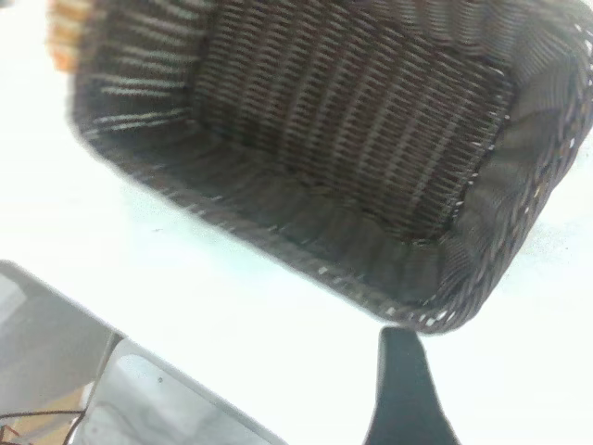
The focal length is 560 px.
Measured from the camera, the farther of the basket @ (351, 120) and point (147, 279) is point (147, 279).
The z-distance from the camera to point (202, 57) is 44.3 cm.
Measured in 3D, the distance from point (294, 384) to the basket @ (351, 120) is 21.9 cm.
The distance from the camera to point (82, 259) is 53.0 cm.
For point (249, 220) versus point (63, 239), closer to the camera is point (249, 220).
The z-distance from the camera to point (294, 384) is 46.8 cm.
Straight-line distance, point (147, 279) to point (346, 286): 23.7 cm.
